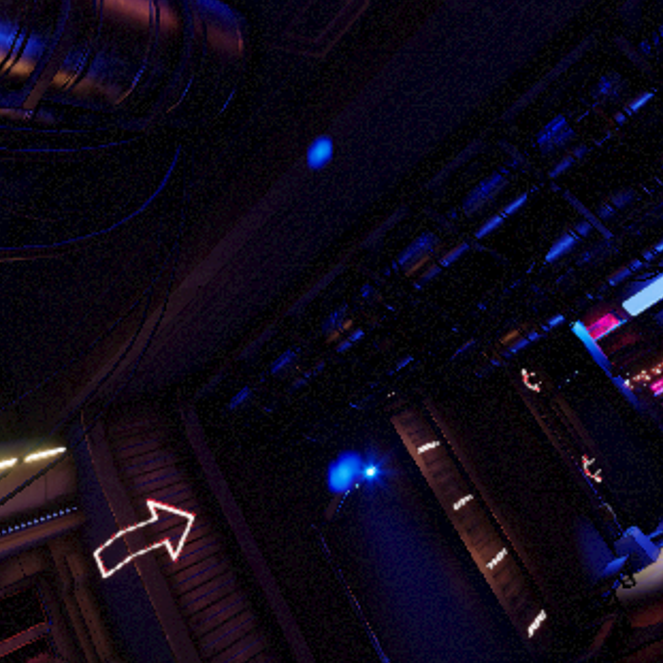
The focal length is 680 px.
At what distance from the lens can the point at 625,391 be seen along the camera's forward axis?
37.1 metres

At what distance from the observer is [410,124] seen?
887cm

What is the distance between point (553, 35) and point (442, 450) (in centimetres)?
1311

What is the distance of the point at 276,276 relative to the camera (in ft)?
36.1

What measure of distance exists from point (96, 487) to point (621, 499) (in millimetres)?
20928

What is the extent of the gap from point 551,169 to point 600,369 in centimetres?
2717

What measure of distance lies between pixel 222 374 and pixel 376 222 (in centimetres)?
442

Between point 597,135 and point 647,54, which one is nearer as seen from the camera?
point 647,54

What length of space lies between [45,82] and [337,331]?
731cm

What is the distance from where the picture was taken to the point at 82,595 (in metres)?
11.4

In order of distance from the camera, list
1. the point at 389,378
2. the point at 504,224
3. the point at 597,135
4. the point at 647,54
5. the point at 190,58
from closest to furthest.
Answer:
the point at 190,58 < the point at 647,54 < the point at 597,135 < the point at 504,224 < the point at 389,378

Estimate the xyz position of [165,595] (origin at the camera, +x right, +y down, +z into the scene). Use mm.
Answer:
(-2625, 4126, 11049)

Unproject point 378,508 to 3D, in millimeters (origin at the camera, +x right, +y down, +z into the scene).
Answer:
(1116, 4150, 16553)

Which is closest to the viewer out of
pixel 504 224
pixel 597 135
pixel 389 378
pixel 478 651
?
pixel 597 135

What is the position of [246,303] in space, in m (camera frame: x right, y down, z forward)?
(-1.43, -0.50, 11.39)

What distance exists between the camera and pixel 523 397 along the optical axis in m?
25.2

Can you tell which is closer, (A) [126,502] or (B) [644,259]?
(A) [126,502]

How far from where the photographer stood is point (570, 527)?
22699mm

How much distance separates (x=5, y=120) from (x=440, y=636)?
1343 centimetres

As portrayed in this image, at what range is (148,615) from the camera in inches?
429

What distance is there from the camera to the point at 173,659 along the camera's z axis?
10631 millimetres

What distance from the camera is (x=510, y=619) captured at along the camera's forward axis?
55.5 ft

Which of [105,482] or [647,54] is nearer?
[647,54]
